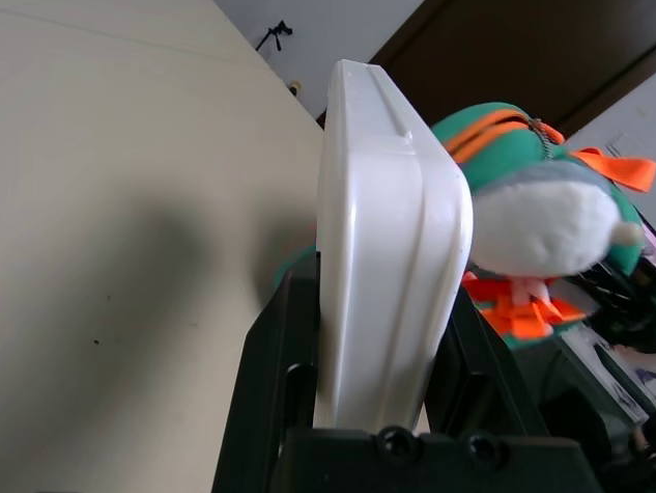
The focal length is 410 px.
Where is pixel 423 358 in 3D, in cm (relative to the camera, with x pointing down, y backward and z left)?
(2.5, -9.2, -2.1)

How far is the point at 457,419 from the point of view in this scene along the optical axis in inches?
3.48

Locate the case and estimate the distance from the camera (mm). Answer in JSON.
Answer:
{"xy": [387, 245], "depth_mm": 78}

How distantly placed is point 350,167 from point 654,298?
0.318 m

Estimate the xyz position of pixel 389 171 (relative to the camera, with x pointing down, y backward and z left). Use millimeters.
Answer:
(-14, -79, -12)

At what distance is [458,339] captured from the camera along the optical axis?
0.091 m

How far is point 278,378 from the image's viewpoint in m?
0.078

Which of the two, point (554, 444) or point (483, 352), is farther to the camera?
point (483, 352)

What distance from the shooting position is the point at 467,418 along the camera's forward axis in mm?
88

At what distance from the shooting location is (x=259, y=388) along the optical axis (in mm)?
77

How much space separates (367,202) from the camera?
0.076 meters

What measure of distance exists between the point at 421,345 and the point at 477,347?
0.040 ft

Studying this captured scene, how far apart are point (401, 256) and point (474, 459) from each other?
1.41 inches

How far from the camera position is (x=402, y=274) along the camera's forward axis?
0.081 meters

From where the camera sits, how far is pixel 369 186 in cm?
7.7

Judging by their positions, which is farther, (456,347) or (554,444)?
(456,347)
